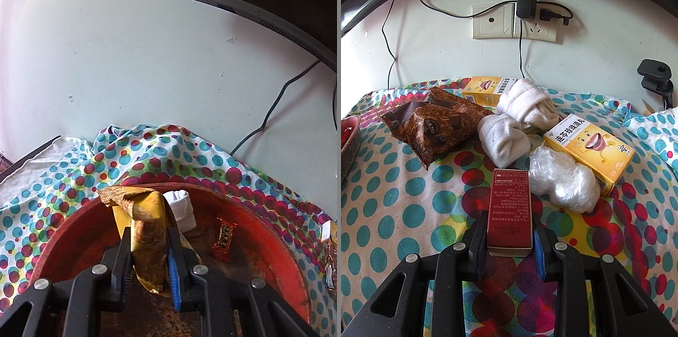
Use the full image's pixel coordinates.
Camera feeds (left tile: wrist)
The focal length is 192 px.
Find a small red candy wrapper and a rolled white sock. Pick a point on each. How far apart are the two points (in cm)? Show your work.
Small red candy wrapper: pixel (224, 240), depth ~ 22.7 cm
Rolled white sock: pixel (182, 211), depth ~ 21.5 cm
Gap in the image plane ~ 7.4 cm
Depth gap = 22.7 - 21.5 = 1.2 cm
Straight-line distance = sqrt(gap in the image plane**2 + depth gap**2) = sqrt(7.4**2 + 1.2**2) = 7.5 cm
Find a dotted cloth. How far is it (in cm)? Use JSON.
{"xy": [5, 224], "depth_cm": 31.2}
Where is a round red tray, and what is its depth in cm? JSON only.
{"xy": [261, 249], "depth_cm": 24.3}
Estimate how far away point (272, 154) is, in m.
0.36
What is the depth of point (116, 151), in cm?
37.2
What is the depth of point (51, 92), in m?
0.52
